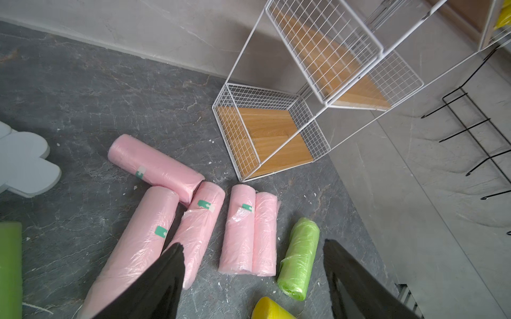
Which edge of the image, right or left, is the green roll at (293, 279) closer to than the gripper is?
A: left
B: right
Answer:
B
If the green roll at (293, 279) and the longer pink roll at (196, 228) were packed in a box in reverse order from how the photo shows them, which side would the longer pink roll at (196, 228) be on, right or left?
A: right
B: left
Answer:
A
